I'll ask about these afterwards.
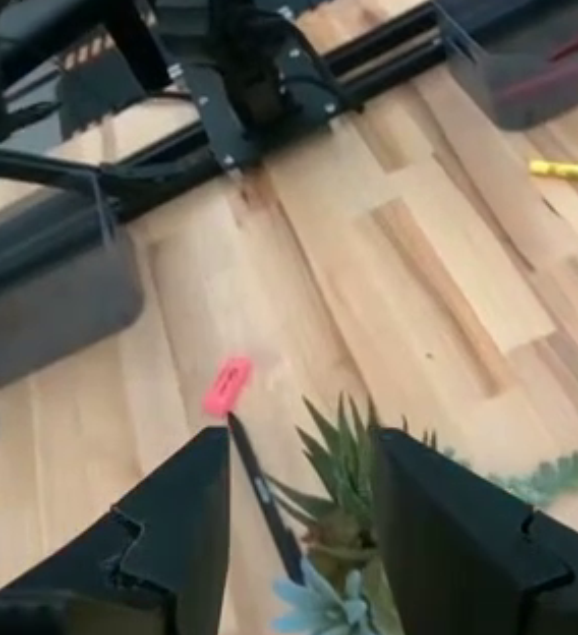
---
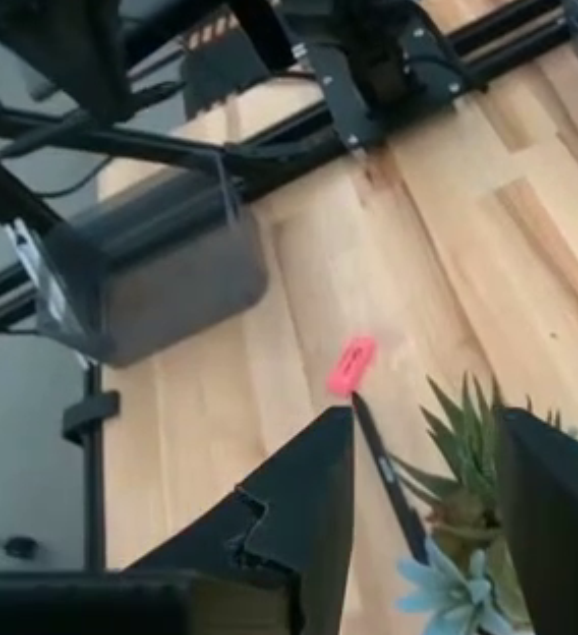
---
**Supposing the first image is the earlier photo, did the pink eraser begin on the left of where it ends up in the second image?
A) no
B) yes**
B

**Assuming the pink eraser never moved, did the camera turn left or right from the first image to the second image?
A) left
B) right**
A

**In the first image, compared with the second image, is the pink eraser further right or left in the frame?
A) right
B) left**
B

